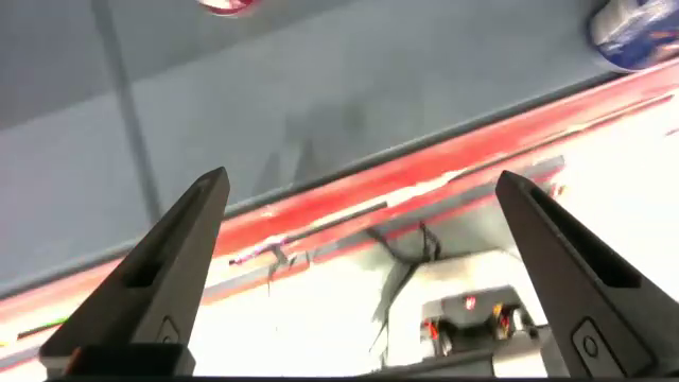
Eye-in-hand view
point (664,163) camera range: 1.159 meters
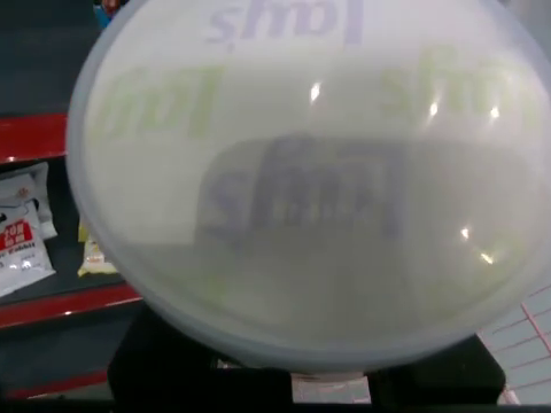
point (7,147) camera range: 0.330 meters
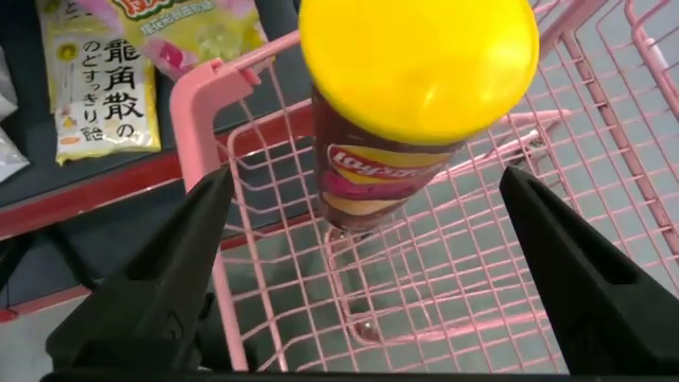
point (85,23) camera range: 0.443 meters
